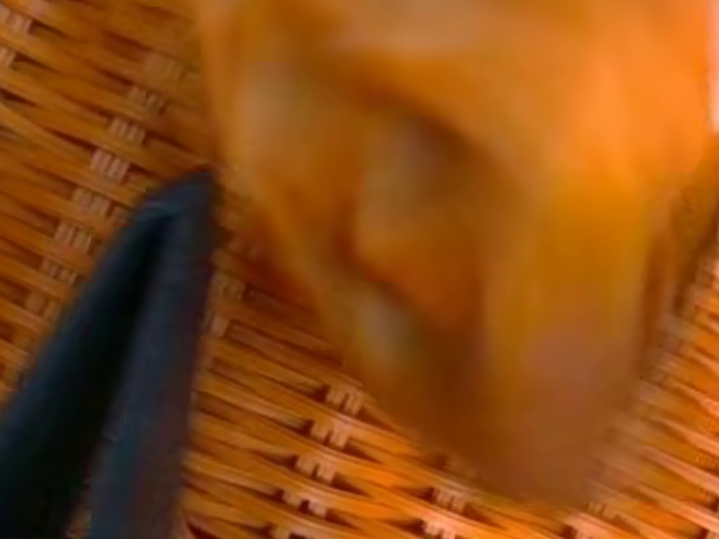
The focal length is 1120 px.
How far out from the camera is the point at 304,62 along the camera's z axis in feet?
0.42

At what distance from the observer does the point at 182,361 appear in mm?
104

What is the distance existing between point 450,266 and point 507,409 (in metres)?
0.02

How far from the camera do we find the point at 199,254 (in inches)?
4.65

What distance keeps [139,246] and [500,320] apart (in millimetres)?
42

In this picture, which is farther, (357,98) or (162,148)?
(162,148)

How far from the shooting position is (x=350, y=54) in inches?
4.93

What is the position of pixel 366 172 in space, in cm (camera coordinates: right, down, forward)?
(0.1, -1.1, 12.8)

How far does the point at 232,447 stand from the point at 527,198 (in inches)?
2.91

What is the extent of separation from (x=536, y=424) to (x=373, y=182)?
3.6cm

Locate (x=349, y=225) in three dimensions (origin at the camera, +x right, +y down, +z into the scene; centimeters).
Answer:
(-0.1, -0.5, 13.1)

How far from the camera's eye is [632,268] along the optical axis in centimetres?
12.8

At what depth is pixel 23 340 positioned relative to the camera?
169 millimetres

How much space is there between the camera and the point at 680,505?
184 millimetres

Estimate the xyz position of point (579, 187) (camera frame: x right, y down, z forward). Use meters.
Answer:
(0.024, -0.009, 0.123)

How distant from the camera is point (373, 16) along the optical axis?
0.12 m

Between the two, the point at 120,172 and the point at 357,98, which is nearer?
the point at 357,98

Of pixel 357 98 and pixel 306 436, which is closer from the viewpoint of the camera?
pixel 357 98

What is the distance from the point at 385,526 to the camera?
17.8cm

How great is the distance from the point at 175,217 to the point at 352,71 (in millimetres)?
26
